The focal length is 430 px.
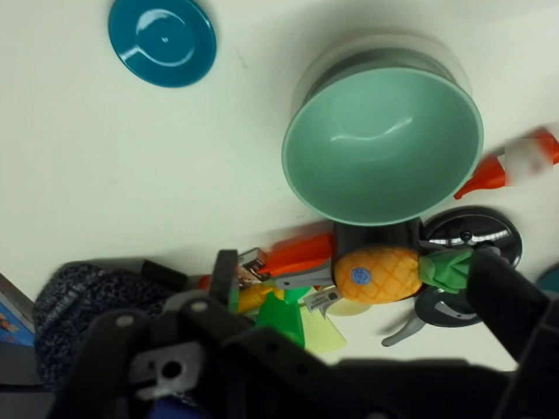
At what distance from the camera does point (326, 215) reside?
42.3 cm

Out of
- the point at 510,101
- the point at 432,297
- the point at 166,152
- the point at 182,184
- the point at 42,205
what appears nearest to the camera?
the point at 510,101

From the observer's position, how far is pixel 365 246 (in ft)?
1.524

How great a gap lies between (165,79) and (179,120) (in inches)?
2.08

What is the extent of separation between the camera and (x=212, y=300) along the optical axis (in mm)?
119

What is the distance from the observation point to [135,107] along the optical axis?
0.453m

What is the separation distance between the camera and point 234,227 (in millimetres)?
571

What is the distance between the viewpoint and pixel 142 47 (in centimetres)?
40.2

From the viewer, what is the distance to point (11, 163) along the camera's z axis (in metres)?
0.516

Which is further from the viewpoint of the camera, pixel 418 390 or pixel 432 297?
pixel 432 297

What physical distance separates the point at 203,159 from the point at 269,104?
0.107 meters

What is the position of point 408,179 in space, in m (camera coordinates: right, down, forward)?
(0.130, -0.030, 0.435)

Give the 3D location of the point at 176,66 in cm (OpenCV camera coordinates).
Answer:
(-10.1, -13.9, 41.3)

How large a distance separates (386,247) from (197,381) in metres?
0.371

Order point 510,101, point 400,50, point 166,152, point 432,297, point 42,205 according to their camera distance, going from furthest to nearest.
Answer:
1. point 432,297
2. point 42,205
3. point 166,152
4. point 510,101
5. point 400,50

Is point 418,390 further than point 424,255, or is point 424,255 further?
point 424,255

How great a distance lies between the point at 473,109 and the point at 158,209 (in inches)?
15.25

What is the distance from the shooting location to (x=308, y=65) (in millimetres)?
411

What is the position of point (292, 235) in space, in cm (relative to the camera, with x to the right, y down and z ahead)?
(1.6, 3.5, 57.5)

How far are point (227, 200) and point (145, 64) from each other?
0.192m

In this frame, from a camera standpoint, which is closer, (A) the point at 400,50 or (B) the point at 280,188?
(A) the point at 400,50

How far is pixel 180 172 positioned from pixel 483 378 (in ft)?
1.496

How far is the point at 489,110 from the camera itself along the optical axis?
434 millimetres
